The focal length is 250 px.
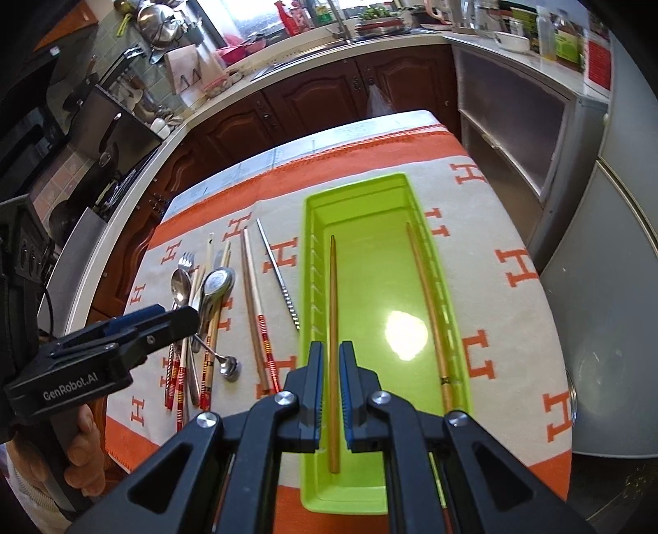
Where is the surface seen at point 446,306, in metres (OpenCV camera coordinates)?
(0.085, 0.017, 0.170)

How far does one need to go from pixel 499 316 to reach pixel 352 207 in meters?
0.20

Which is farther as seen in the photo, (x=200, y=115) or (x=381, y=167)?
(x=200, y=115)

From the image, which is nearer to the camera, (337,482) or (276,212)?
(337,482)

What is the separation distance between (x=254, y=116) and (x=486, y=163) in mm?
902

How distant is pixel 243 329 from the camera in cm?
27.0

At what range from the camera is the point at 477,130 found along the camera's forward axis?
646 mm

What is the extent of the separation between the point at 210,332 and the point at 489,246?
0.33 m

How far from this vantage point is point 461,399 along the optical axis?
5.53 inches

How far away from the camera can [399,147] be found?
1.119 ft

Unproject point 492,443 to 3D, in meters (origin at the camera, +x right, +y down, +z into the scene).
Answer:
(0.047, 0.047, 0.051)

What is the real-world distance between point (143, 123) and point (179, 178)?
1.043ft

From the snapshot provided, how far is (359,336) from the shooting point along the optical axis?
22.1 centimetres

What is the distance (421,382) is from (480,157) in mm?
934

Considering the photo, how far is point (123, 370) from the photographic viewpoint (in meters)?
0.08

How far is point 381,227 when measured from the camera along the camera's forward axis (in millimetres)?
272

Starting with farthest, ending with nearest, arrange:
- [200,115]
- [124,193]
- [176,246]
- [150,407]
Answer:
[200,115] > [124,193] > [176,246] > [150,407]

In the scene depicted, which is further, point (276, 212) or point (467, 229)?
point (276, 212)

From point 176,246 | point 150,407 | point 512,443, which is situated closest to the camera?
point 512,443

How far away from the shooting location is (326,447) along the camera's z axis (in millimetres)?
171

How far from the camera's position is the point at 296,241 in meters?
0.31

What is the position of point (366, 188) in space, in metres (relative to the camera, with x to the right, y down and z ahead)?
(0.040, -0.104, 0.261)

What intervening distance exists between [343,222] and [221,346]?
0.21 metres
